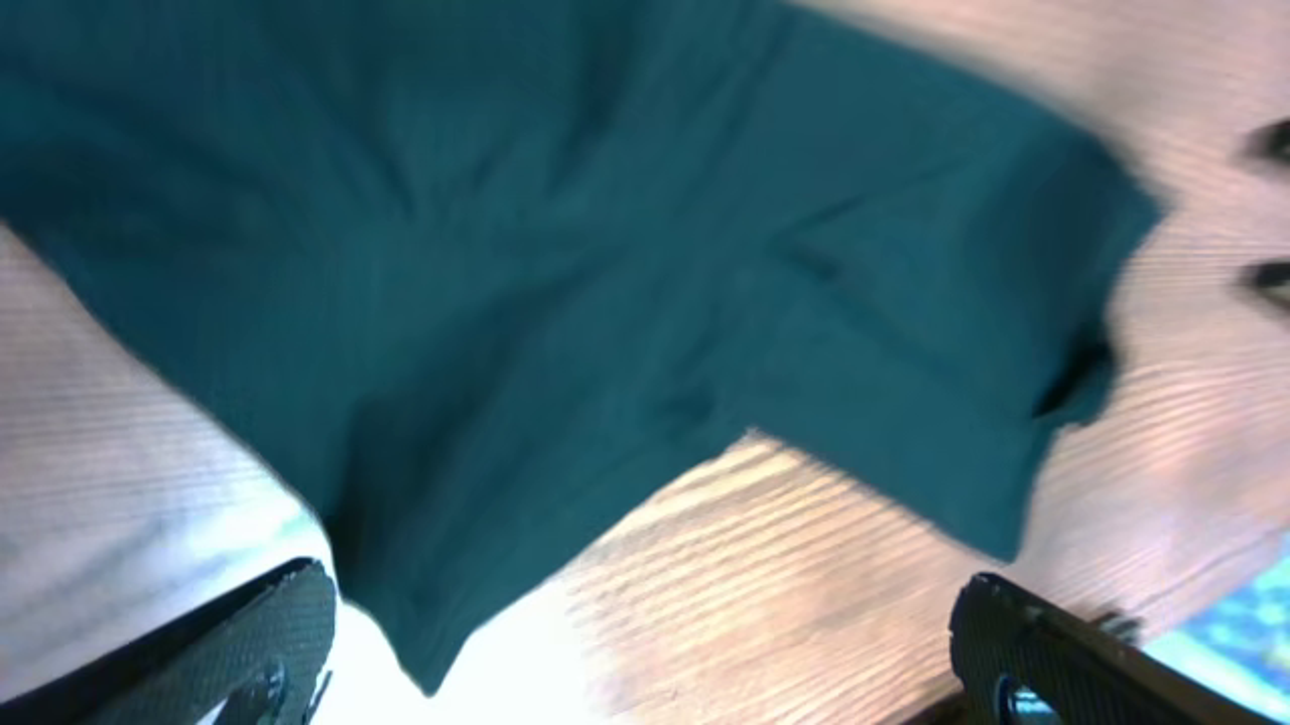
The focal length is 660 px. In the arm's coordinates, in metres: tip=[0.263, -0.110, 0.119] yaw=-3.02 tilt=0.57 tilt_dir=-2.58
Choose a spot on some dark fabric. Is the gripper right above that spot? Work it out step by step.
Dark fabric: at (508, 242)
Going straight down, the gripper lands at: (434, 387)
Offset right in the image ~ 0.027 m
Offset up in the image ~ 0.045 m
Image right, in the arm's axes = (cos(yaw), sin(yaw)) = (cos(-3.02), sin(-3.02)) = (-0.993, -0.121)
Image up, in the arm's axes = (-sin(yaw), cos(yaw)) = (0.121, -0.993)
Move = offset right * image right + offset up * image up = 0.027 * (-0.993, -0.121) + 0.045 * (0.121, -0.993) = (-0.021, -0.048) m
Goal = tip + move = (0.263, -0.110) + (-0.021, -0.048) = (0.242, -0.158) m
Length of the move = sqrt((-0.021)**2 + (-0.048)**2) = 0.052 m
Lined up (within 0.02 m)? 0.052 >= 0.02, so no
